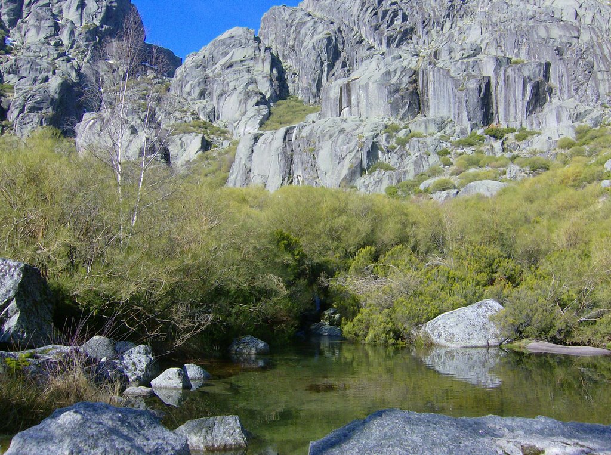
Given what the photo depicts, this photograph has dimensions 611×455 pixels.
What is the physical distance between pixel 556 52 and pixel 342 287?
50312 millimetres

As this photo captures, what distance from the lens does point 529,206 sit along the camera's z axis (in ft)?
95.9

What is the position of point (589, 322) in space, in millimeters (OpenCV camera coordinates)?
(9344, 3138, 16094)

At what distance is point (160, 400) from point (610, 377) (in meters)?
10.3

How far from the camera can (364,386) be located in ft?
36.6

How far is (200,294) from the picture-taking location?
13680 millimetres

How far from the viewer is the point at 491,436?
6.48 metres

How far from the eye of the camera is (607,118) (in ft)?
162

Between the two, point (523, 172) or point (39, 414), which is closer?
point (39, 414)

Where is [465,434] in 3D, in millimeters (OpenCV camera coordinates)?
(2127, 2748, 6500)

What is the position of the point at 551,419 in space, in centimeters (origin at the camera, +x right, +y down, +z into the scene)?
(356, 279, 710)

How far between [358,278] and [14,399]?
15.8 m

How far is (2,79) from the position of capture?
77.2 meters

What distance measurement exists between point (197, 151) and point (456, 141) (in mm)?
37086

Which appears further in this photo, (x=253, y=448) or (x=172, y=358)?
(x=172, y=358)

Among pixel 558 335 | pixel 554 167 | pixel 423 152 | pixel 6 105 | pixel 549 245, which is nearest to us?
pixel 558 335

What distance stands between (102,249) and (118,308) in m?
1.53

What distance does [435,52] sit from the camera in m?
65.3

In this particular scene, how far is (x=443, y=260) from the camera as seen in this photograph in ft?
72.2

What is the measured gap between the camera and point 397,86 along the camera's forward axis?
61.2 m

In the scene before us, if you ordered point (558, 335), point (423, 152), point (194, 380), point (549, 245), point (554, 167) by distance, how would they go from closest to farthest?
point (194, 380), point (558, 335), point (549, 245), point (554, 167), point (423, 152)

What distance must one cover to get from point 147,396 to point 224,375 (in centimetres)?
299

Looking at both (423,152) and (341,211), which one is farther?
(423,152)
